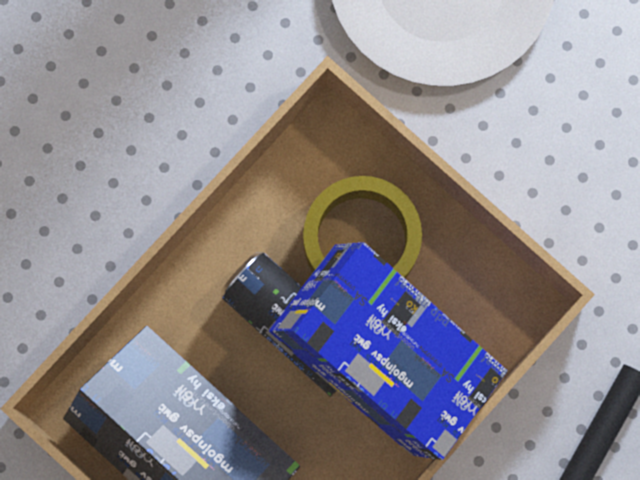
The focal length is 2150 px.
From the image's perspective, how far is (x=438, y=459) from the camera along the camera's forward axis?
175.2cm

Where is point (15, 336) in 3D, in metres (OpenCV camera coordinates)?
(-0.262, 0.083, 1.846)

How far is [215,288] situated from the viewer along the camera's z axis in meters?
1.850

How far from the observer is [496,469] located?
1.834 m

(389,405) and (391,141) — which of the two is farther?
(391,141)

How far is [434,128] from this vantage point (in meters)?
1.873

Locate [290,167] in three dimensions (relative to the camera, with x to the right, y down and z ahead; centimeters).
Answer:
(-2.6, -6.3, 186.4)

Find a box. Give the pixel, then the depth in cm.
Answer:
(388, 350), 173.3 cm

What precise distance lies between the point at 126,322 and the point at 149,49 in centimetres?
24.1

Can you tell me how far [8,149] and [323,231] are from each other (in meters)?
0.283

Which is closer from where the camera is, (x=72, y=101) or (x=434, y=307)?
(x=434, y=307)

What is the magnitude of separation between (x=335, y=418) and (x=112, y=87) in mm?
348

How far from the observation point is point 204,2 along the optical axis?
1.886 meters

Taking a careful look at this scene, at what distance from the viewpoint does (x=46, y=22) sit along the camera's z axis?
1.883 m

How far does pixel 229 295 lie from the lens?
1806 mm

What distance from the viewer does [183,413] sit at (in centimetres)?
176.5

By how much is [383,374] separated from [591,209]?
26.5 centimetres
